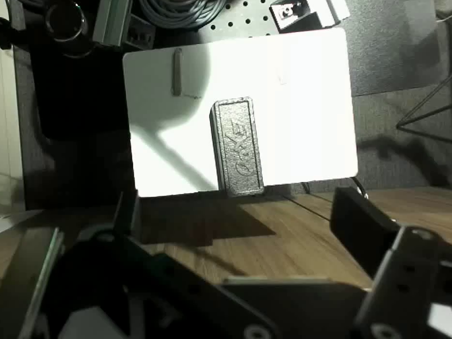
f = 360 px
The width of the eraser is 0.058m.
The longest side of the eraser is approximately 0.128m.
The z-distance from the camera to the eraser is 0.464m.
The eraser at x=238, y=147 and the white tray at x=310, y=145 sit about 0.097m from each other.
